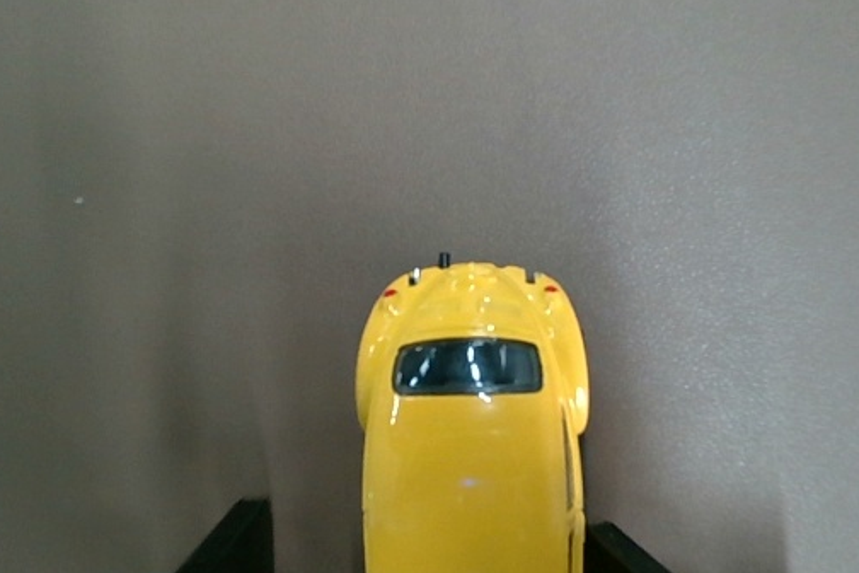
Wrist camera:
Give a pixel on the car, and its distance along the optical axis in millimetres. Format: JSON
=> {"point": [471, 468], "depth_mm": 112}
